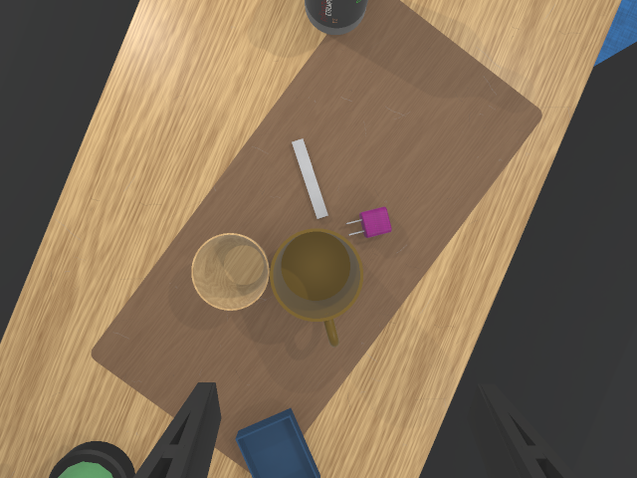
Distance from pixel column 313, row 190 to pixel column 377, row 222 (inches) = 3.2
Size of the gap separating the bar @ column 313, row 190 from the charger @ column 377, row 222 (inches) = 0.9
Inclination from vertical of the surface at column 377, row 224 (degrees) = 90
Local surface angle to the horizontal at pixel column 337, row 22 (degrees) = 90
